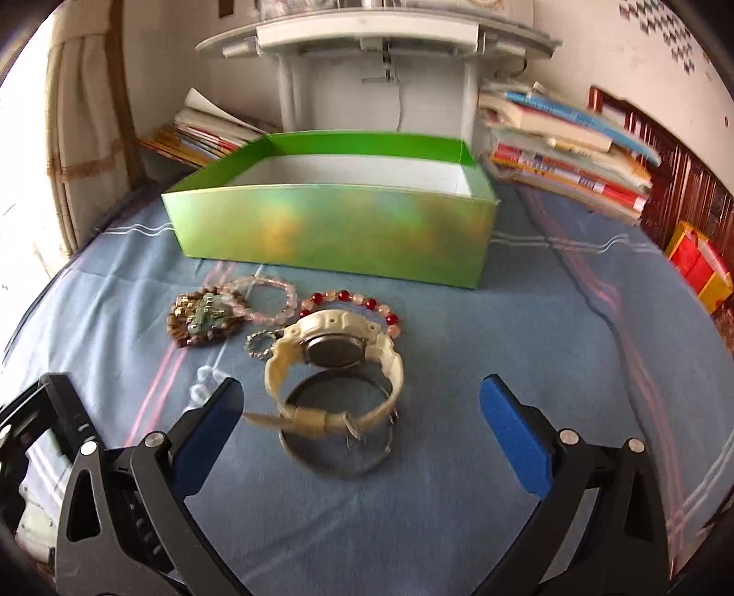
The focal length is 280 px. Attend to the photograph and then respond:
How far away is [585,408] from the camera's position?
0.125 metres

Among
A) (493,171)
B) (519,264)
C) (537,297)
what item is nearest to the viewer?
(537,297)

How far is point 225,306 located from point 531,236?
30.1 centimetres

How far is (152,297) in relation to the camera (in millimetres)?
206

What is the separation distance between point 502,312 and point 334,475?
15.4 centimetres

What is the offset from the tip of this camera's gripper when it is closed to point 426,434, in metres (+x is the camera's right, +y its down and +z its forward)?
(0.031, 0.033, 0.000)

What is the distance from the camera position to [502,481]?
10.6cm

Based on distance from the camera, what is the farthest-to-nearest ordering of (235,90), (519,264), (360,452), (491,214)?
(235,90), (519,264), (491,214), (360,452)

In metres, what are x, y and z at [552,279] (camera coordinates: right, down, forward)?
(0.171, -0.017, 0.214)

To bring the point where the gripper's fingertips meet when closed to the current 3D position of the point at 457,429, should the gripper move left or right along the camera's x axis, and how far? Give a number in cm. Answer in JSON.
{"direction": "right", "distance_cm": 4.8}

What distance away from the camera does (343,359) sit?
0.470ft

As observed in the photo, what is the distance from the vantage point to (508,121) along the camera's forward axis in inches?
11.95

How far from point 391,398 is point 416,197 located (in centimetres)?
11.6

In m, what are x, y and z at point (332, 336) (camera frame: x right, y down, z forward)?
(-0.015, 0.018, 0.135)

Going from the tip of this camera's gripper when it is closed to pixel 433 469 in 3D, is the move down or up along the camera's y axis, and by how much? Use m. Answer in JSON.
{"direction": "down", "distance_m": 0.046}

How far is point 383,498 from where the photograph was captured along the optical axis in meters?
0.106

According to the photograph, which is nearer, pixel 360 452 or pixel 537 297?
pixel 360 452

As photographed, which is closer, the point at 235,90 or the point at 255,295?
the point at 255,295

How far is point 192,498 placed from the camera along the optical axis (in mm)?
98

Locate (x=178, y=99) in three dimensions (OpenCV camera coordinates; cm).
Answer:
(-44.3, -47.6, 43.8)

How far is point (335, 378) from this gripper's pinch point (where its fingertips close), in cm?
3.1

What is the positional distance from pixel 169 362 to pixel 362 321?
0.454ft

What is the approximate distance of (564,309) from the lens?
18.7 cm

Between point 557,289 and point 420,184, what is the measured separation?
0.203 meters

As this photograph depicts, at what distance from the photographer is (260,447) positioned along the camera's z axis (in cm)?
12.4

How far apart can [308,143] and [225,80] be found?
0.377 metres

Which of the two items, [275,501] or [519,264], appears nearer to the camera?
[275,501]
